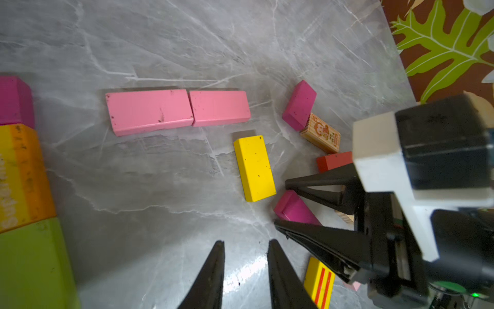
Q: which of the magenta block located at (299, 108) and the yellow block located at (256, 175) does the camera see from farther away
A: magenta block
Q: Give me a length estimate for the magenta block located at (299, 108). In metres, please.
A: 0.062
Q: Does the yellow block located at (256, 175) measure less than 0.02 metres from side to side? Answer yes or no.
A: no
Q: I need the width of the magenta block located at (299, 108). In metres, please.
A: 0.033
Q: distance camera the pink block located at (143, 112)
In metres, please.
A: 0.138
